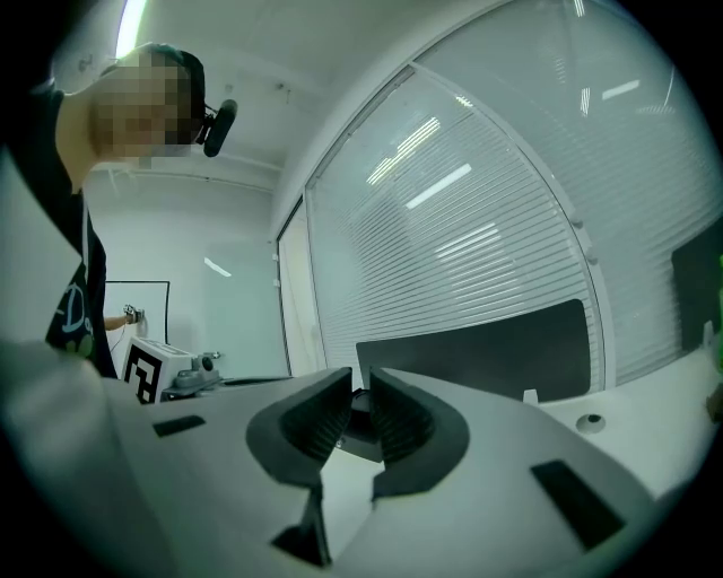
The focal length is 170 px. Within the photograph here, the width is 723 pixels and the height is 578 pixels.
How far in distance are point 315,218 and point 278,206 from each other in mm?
1070

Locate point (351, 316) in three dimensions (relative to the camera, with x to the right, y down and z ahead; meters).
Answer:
(-0.044, 0.158, 0.860)

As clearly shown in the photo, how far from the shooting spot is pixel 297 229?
65.26 inches

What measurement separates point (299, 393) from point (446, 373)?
529 millimetres

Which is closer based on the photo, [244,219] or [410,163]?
[410,163]

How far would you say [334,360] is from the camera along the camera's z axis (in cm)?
96.5

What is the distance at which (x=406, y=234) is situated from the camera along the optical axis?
0.631 meters

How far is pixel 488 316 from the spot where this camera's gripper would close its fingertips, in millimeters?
472

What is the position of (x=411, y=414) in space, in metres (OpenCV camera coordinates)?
(0.025, 0.062, 0.068)

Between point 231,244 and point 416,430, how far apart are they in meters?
2.373

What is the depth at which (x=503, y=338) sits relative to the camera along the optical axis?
1.141 feet

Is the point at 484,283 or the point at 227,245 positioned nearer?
the point at 484,283

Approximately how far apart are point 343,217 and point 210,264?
1.727m

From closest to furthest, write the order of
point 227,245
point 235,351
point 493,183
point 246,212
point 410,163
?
point 493,183, point 410,163, point 235,351, point 227,245, point 246,212

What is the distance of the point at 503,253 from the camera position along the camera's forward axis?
381 mm

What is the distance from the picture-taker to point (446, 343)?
0.463 metres

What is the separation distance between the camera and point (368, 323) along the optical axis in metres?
0.767

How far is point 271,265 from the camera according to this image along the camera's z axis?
1929 mm

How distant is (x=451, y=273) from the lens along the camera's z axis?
19.59 inches

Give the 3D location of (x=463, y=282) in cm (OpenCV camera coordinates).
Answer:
(31.0, -0.9, 46.7)

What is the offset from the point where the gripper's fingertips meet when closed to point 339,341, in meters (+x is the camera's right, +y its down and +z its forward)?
(-0.112, 0.263, 0.829)

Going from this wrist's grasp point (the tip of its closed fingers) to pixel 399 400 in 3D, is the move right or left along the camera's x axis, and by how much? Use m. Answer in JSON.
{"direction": "right", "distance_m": 0.027}

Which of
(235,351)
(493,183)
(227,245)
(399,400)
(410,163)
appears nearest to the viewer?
(399,400)

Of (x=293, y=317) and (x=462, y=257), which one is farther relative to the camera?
(x=293, y=317)

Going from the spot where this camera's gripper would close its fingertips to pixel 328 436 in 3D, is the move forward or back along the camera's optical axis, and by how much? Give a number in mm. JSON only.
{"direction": "back", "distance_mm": 30}

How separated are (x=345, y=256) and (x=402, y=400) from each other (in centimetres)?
87.7

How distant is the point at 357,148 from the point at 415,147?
1.511ft
